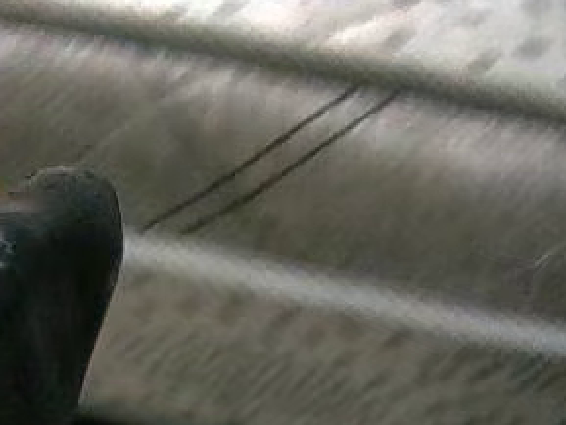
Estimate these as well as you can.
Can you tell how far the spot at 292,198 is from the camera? approximately 9 inches
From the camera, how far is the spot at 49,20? approximately 10 inches
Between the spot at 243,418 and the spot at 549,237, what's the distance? approximately 7 inches
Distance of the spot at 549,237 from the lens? approximately 9 inches
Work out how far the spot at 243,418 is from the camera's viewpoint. approximately 14 inches
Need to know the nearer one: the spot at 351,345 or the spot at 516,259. the spot at 516,259
